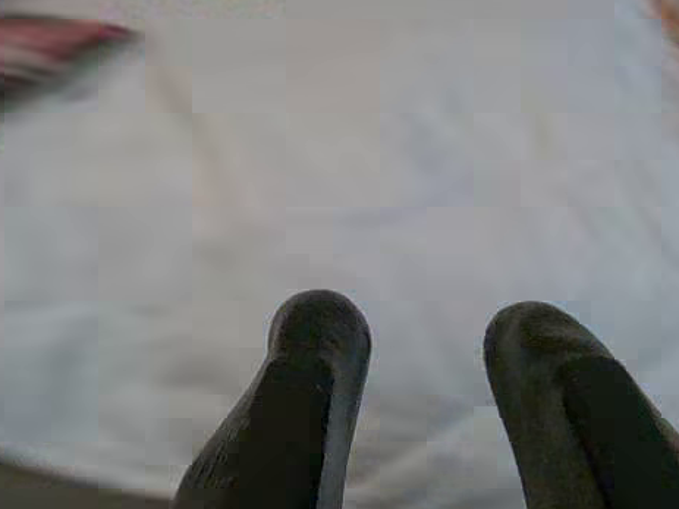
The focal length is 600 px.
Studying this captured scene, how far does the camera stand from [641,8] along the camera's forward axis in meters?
0.42

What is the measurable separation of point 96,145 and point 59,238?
0.06m

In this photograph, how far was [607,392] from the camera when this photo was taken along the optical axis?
68 mm

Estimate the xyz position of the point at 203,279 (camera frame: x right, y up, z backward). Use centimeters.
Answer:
(-5.7, -1.1, -25.7)

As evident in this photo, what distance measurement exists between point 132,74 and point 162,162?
94 mm

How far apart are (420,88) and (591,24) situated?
157 millimetres

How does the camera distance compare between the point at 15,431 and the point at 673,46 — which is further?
the point at 673,46

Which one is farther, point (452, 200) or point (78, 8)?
point (78, 8)

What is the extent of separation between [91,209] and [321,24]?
8.60 inches

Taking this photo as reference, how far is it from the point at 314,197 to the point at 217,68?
0.457 ft

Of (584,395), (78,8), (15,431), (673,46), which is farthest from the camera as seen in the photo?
(78,8)

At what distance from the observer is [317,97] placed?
33.8 centimetres

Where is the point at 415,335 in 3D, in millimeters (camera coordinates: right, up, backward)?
(31, -32, -235)

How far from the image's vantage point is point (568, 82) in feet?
1.11

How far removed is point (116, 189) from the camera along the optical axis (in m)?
0.29

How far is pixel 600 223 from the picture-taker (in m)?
0.25

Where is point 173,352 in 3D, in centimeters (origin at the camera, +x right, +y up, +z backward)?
(-6.7, -4.0, -24.6)

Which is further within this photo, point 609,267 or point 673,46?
point 673,46

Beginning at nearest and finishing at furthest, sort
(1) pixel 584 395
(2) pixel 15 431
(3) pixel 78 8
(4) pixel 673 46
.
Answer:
(1) pixel 584 395 < (2) pixel 15 431 < (4) pixel 673 46 < (3) pixel 78 8

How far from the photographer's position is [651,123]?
0.987ft

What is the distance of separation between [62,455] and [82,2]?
35.1cm

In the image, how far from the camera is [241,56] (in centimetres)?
38.0

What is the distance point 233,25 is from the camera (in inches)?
16.60
